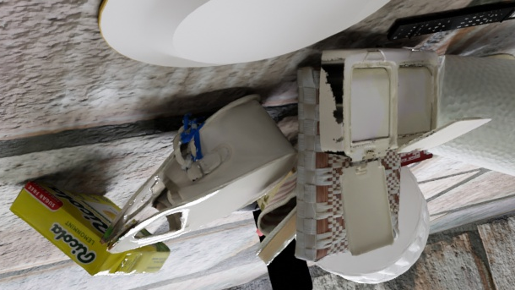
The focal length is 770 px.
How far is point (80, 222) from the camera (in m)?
0.85
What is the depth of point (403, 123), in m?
0.65
